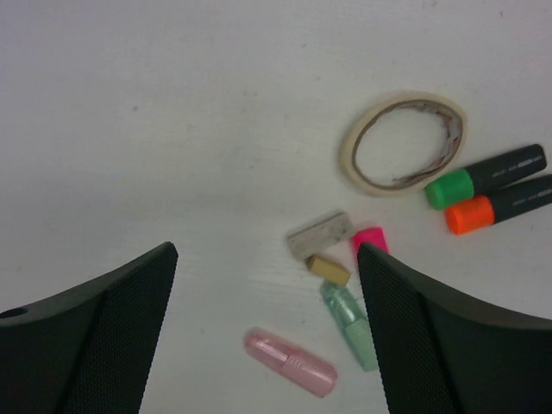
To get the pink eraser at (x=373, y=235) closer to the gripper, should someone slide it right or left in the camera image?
left
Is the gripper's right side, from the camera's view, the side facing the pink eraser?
yes
